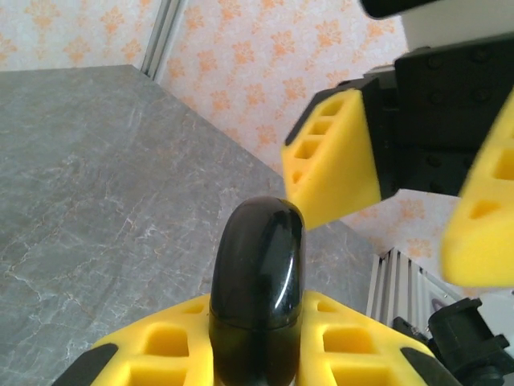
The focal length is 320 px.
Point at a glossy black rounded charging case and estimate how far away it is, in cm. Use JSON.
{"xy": [258, 277], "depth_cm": 6.2}
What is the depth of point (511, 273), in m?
0.077
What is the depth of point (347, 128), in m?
0.132
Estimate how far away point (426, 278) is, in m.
0.687
